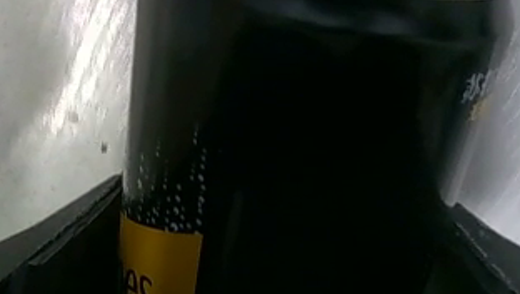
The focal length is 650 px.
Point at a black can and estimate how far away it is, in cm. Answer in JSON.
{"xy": [304, 124], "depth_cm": 8.6}
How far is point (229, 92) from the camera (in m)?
0.085
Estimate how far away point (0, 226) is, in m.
0.157
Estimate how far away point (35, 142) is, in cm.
14.6
